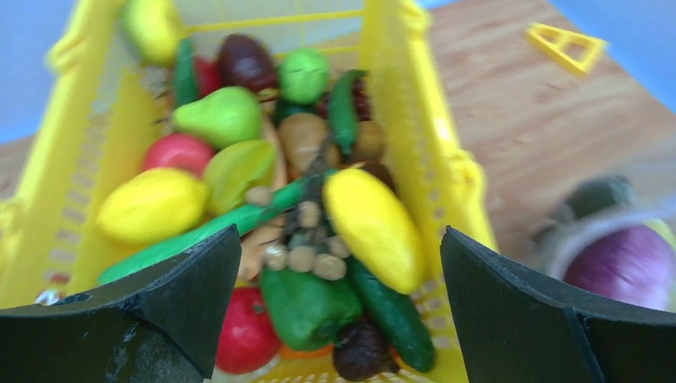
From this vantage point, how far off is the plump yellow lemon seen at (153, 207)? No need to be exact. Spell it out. twenty-nine centimetres
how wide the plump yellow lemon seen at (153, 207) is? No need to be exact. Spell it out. six centimetres
